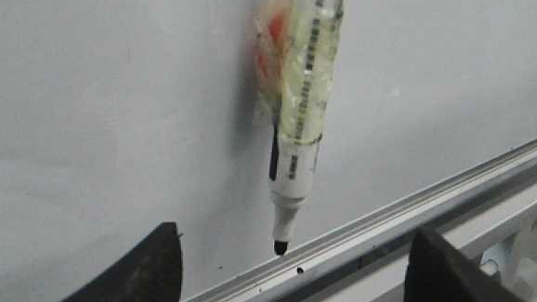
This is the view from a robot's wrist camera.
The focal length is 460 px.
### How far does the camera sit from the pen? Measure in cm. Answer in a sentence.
The depth of the pen is 13 cm.

